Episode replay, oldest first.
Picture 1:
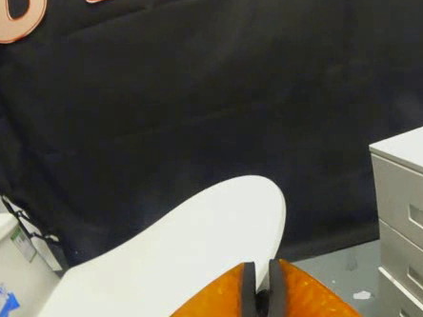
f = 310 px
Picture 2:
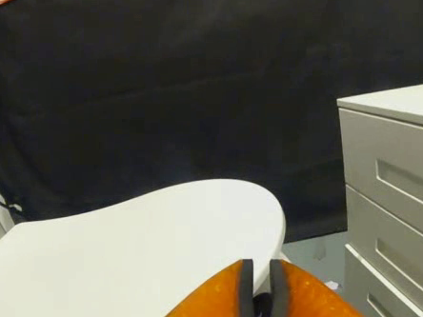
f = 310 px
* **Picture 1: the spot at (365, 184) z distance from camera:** 106.8 centimeters.
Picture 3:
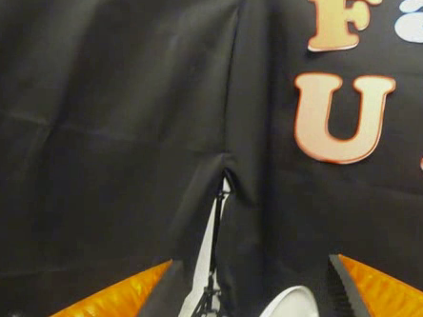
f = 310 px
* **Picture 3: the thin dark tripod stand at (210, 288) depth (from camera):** 130.3 centimeters.
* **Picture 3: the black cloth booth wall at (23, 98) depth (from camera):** 56.8 centimeters.
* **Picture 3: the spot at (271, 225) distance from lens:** 115.3 centimeters.
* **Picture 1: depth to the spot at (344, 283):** 114.5 centimeters.
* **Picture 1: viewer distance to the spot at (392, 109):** 92.3 centimeters.
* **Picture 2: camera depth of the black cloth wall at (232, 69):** 92.5 centimeters.
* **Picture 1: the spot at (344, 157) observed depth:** 102.0 centimeters.
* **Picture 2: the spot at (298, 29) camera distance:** 85.9 centimeters.
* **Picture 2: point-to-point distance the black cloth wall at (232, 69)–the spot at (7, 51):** 85.9 centimeters.
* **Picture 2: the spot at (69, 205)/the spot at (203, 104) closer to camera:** The spot at (203, 104).
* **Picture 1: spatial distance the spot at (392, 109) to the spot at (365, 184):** 34.9 centimeters.
